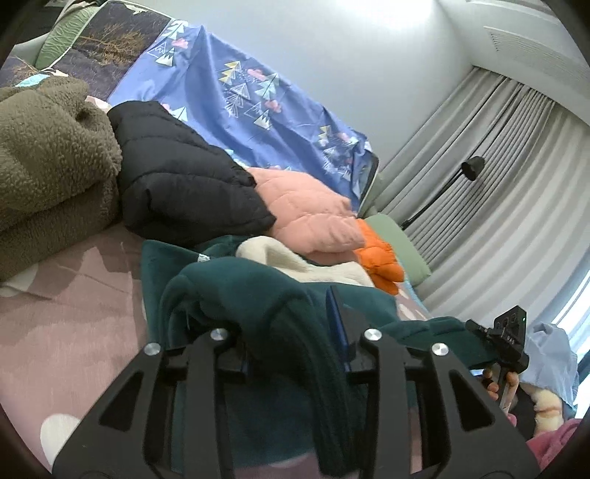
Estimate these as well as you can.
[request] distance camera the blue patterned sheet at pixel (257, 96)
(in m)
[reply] About 0.922 meters.
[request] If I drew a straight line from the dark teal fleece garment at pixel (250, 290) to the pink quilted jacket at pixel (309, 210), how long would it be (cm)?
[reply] About 32.7 centimeters.
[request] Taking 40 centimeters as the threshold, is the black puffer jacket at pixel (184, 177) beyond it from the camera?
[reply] No.
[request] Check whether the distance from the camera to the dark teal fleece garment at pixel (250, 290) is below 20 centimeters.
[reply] Yes.
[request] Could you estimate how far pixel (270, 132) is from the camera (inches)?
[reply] About 40.0 inches.
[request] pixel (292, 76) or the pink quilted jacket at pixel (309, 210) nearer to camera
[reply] The pink quilted jacket at pixel (309, 210).
